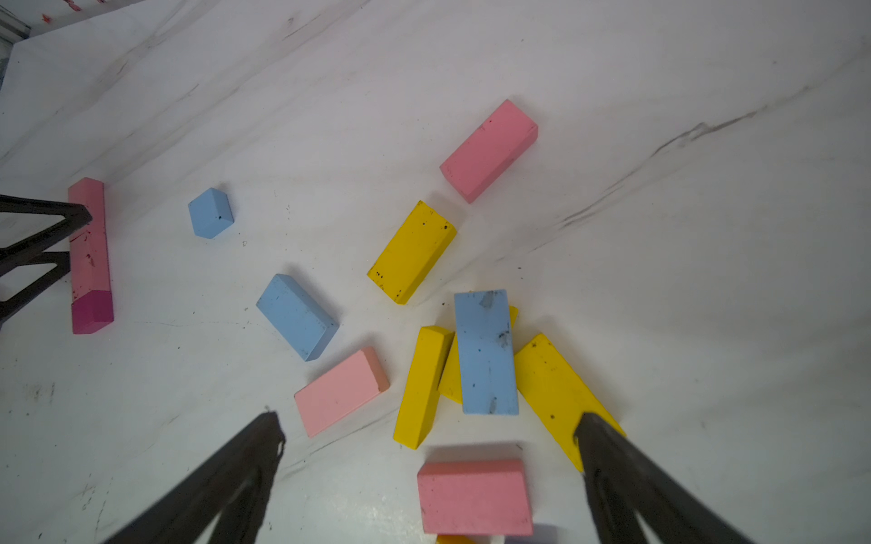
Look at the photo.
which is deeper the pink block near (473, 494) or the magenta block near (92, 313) That's the magenta block.
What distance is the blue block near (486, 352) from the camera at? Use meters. Close to 0.163 meters.
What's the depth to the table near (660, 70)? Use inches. Somewhere near 7.5 inches.
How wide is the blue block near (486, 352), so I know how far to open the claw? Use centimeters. 2.9 centimeters, roughly.
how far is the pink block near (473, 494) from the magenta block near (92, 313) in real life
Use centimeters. It's about 35.8 centimeters.
